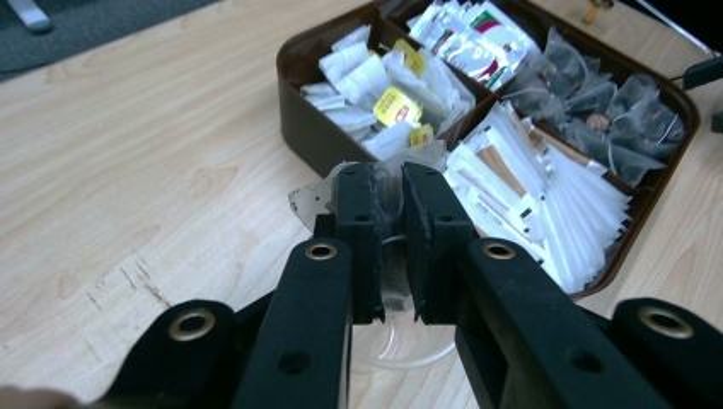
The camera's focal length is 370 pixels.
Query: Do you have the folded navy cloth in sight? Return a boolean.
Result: False
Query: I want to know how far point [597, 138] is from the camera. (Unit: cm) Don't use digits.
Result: Twenty-seven centimetres
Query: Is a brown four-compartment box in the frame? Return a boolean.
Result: True
